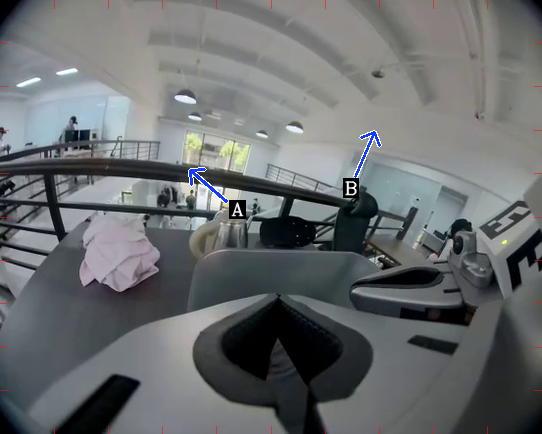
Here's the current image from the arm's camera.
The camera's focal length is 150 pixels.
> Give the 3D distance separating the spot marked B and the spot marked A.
4.40 meters
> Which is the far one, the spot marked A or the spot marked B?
the spot marked B
